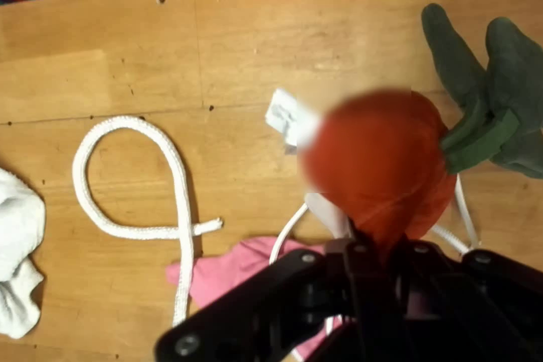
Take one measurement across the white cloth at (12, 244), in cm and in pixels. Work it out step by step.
Actual size ≈ 23.2 cm
Edges: (12, 173), (12, 338)
Size in pixels = 338 - 173 = 165 px
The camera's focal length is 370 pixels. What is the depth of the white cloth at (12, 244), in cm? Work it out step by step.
Depth = focal length * actual size / size in pixels = 370 * 23.2 / 165 = 52.0 cm
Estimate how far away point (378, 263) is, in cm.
12.1
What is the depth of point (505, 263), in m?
0.12
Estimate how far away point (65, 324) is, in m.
0.50
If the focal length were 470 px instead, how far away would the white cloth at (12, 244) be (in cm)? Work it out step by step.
Depth = focal length * actual size / size in pixels = 470 * 23.2 / 165 = 66.1 cm
